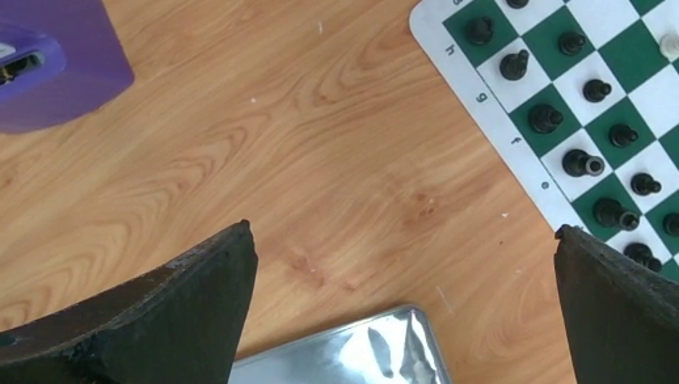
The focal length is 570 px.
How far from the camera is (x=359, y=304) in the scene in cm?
39.0

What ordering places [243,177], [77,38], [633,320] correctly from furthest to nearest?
[243,177]
[77,38]
[633,320]

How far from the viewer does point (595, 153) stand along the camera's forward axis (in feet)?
1.198

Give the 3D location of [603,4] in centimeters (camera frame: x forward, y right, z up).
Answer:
(35.3, 17.5, 12.5)

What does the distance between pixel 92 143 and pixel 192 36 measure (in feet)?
0.316

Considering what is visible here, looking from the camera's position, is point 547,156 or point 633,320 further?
point 547,156

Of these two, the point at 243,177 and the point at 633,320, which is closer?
the point at 633,320

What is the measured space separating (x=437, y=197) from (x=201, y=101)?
16.8 centimetres

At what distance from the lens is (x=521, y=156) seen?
369mm

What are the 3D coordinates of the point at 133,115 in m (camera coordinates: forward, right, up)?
(0.388, -0.133, 0.050)

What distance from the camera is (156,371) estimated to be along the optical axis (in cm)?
9.5

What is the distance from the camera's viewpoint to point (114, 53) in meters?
0.370

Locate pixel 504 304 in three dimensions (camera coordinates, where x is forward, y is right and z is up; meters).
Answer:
(0.382, 0.113, -0.078)

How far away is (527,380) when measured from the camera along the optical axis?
0.387 m

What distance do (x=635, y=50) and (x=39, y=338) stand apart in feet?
1.245

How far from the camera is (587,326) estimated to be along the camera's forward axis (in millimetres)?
119

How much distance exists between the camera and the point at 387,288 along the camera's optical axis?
1.271ft

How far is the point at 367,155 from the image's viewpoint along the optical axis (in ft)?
1.242

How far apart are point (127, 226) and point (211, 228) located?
55mm

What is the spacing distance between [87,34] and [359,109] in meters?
0.167

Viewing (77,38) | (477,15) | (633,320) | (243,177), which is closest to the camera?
(633,320)

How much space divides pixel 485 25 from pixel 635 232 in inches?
6.88
